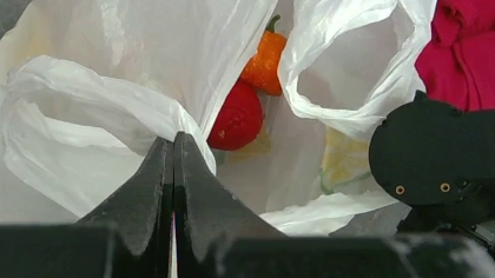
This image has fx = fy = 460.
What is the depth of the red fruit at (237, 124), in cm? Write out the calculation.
Real size ≈ 5.9 cm
Edge pixels: (225, 150), (254, 91)
Size in pixels = √((254 − 225)² + (150 − 91)²) = 66 px
Distance = focal length × real size / size in pixels = 460 × 5.9 / 66 = 41.1 cm
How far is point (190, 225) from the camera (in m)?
0.079
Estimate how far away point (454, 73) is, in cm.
53.1
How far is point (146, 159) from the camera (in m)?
0.120
